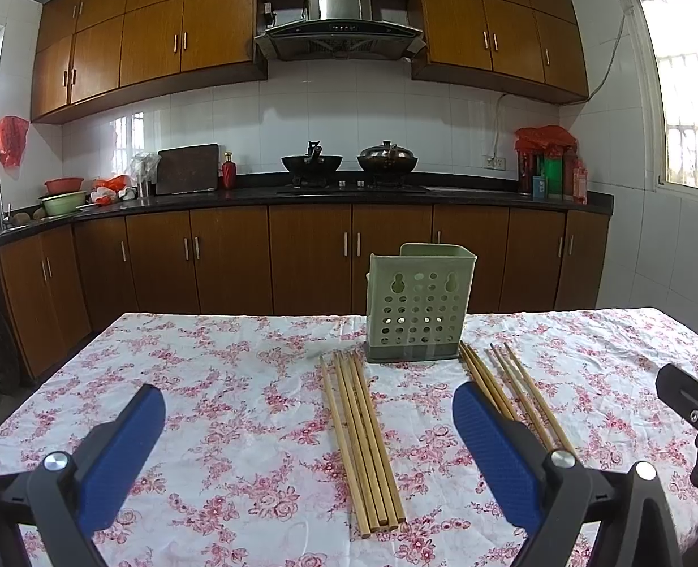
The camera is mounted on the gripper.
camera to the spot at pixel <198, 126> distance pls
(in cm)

Approximately 183.0 cm

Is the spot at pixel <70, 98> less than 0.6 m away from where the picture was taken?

No

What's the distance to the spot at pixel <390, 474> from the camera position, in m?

Approximately 0.252 m

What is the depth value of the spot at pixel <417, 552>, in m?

Approximately 0.182 m

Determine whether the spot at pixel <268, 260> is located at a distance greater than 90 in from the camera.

No

